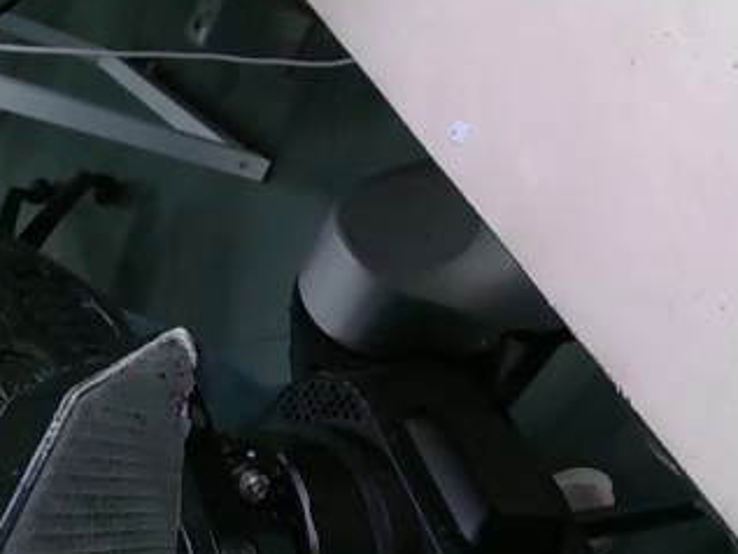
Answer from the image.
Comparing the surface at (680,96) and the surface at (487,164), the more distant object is the surface at (487,164).
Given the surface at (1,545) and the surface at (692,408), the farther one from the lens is the surface at (692,408).
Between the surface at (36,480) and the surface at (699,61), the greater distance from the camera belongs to the surface at (699,61).
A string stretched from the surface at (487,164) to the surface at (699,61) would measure 4.9 centimetres.
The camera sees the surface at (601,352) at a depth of 16.2 centimetres.
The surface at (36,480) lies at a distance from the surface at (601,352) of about 11.3 centimetres.
